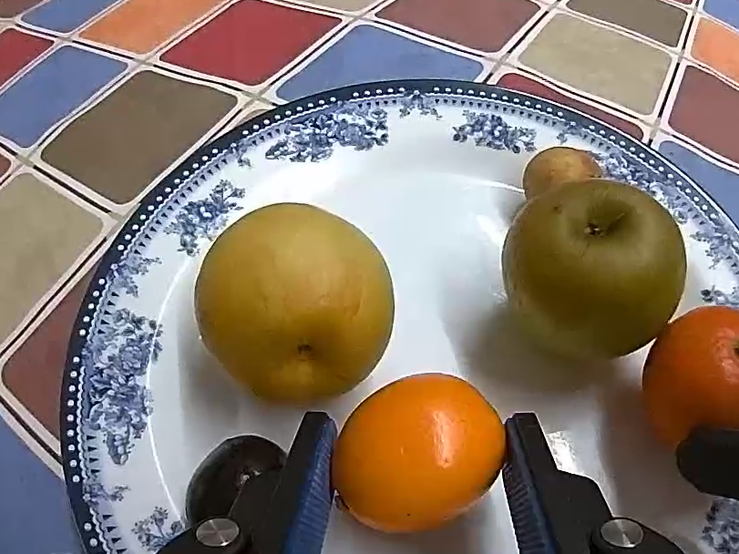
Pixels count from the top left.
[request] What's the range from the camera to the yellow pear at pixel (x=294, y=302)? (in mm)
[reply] 117mm
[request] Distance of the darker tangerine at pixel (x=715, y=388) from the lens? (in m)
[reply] 0.117m
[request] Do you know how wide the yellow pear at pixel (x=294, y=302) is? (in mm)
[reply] 46mm
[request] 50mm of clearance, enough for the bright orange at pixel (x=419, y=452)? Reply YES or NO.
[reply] YES
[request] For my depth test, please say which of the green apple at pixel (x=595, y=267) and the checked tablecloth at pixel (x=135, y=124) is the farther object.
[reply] the checked tablecloth
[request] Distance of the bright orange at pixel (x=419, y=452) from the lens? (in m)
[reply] 0.106m
